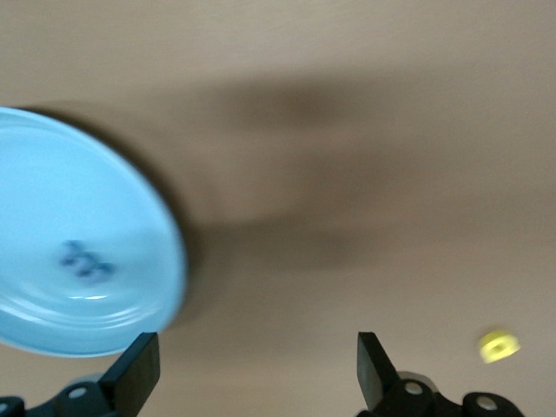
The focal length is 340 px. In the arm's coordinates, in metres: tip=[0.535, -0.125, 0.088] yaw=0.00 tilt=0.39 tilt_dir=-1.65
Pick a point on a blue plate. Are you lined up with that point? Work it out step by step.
Blue plate: at (93, 264)
Going straight down, the gripper lands at: (270, 238)
Error right in the image ≈ -0.133 m
Error up in the image ≈ -0.017 m
Image right, in the arm's axes = (cos(yaw), sin(yaw)) = (cos(0.00), sin(0.00)) = (1.000, 0.000)
Image up, in the arm's axes = (-sin(yaw), cos(yaw)) = (0.000, 1.000)
Move = error right × image right + error up × image up = -0.133 × (1.000, 0.000) + (-0.017) × (0.000, 1.000) = (-0.133, -0.017) m
Goal = tip + move = (0.535, -0.125) + (-0.133, -0.017) = (0.402, -0.142) m
Length of the move = √((-0.133)² + (-0.017)²) = 0.134 m
Lined up (within 0.02 m)? 0.134 ≥ 0.02, so no
